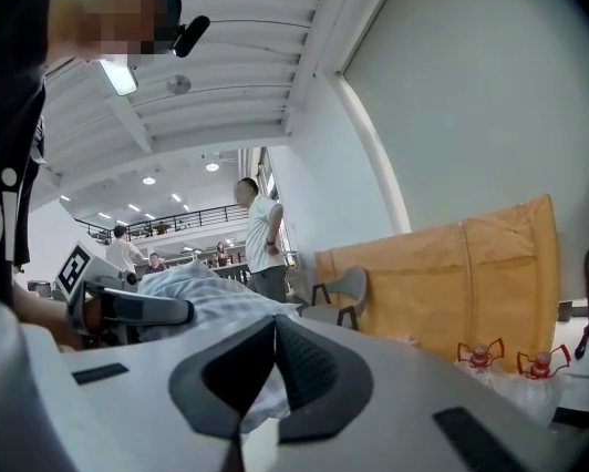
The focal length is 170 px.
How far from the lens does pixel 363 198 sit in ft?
3.998

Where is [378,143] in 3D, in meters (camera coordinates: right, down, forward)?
(0.648, -0.692, 1.119)

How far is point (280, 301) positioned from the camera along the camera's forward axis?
4.116 feet

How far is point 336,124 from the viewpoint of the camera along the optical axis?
1275 millimetres

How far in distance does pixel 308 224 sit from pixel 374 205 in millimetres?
1203

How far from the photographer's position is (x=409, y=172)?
976mm

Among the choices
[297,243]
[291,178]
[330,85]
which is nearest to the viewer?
[330,85]

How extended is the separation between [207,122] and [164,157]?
0.745 m

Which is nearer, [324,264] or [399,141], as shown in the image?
[399,141]

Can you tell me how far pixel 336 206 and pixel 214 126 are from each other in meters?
1.866

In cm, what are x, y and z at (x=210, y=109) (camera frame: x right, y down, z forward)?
(-93.8, -150.3, 150.7)

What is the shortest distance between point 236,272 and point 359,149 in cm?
211.9

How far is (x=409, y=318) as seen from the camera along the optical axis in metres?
0.911

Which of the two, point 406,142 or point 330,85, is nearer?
point 406,142

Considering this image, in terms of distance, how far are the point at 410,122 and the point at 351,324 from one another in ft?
4.631

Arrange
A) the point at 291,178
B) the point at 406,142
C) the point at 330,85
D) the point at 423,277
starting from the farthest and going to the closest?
the point at 291,178
the point at 330,85
the point at 406,142
the point at 423,277

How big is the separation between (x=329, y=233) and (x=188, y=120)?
2.169 metres

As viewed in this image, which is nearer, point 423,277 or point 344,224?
point 423,277

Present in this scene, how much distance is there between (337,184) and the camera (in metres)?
1.491

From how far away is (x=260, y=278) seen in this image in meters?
1.240

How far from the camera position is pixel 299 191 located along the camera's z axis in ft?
7.643

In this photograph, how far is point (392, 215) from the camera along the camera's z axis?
104.1 cm

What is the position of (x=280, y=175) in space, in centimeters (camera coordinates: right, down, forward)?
(-24.2, -112.3, 297.0)
